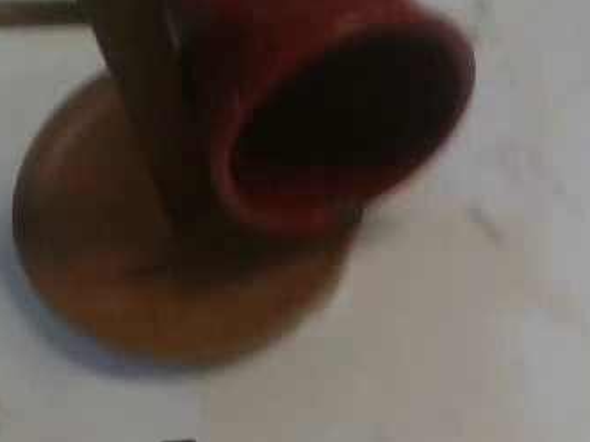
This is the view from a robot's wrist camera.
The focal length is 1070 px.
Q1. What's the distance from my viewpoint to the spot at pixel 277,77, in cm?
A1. The depth is 34.3 cm.

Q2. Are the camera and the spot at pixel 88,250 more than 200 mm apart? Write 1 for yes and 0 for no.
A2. 1

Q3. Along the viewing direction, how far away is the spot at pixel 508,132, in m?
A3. I'd estimate 0.469 m.

